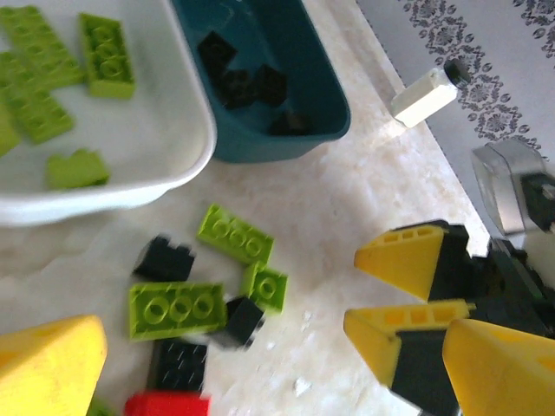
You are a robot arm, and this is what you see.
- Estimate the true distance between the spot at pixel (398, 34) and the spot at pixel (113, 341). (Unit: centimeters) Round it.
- About 70 centimeters.
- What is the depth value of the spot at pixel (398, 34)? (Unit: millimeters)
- About 652 millimeters.
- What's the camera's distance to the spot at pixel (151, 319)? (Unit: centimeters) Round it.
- About 21 centimeters.
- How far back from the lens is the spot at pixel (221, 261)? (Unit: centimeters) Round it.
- About 28 centimeters.
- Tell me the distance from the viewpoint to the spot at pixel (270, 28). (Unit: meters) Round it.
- About 0.40 meters.
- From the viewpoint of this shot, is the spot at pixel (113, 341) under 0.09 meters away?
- No.
